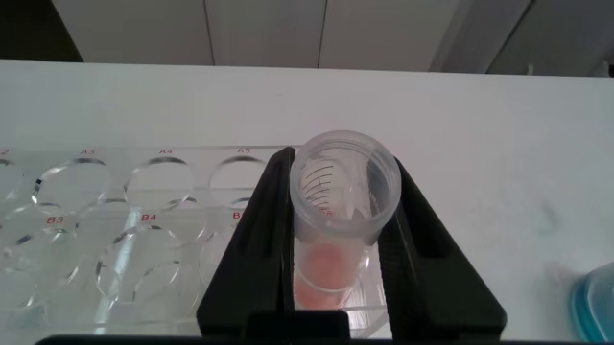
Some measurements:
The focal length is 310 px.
### Which would the camera see as farther away: the point at column 403, row 14 or the point at column 28, row 238?
the point at column 403, row 14

### What depth does the camera see the point at column 131, row 95 at?
10.8 inches

### How far does the point at column 154, row 60 lie from the point of view of this shot?
39.7 inches

### Estimate the camera's range to the point at column 233, row 38.
43.2 inches

### What's the depth to the point at column 460, row 325?
2.5 inches

### Is the point at column 211, row 88 in excess of 7 inches from the lens?
yes

